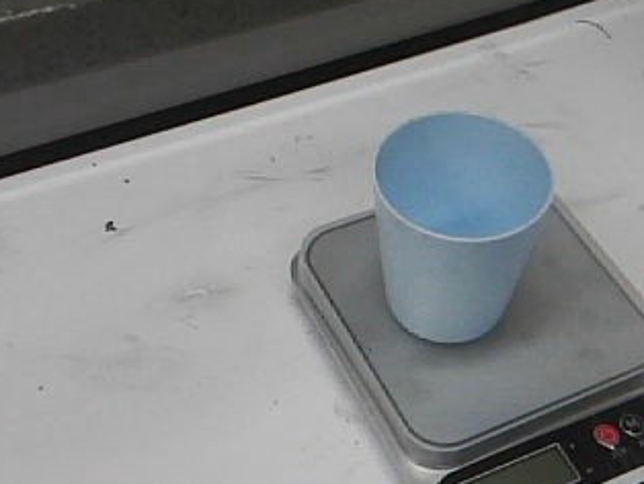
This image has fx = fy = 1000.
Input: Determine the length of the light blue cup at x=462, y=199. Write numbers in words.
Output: Four inches.
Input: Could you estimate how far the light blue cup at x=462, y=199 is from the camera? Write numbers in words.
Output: Eighteen inches.
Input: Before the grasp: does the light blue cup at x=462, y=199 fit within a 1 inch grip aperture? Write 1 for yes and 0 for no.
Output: 0
